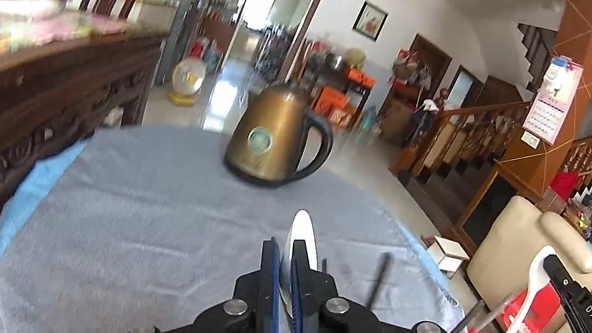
Sorting detections by x descending, would the carved dark wooden sideboard at (56,106) come after or before an object sitting exactly at the image centre? After
Before grasping, the arm should get the carved dark wooden sideboard at (56,106) into the image centre. Should the camera yaw right or left? Left
